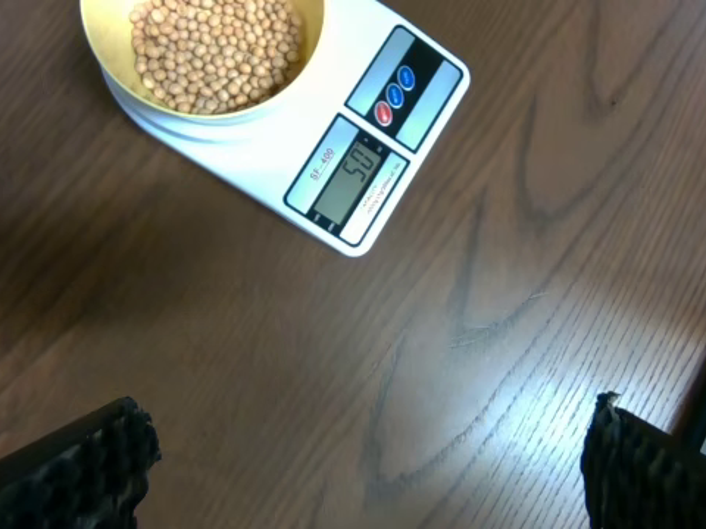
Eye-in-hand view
depth of pixel 122,369
Report lengths in centimetres. Roughly is fine. Say it as you would aloud.
thirty centimetres
Range to pixel 272,497 (centimetres)? Roughly is fine. Say it as you would aloud.
thirty centimetres
How far is pixel 156,219 from me, looking through this camera (centimetres)? Roughly is fine. Say it as you would aloud.
thirty-one centimetres
How far is pixel 487,147 from where the picture was taken (centimetres)? Roughly is fine. Say it as you would aloud.
thirty-three centimetres
distance camera pixel 94,445
Report lengths in centimetres. Roughly is fine. Say it as you would aloud.
eight centimetres
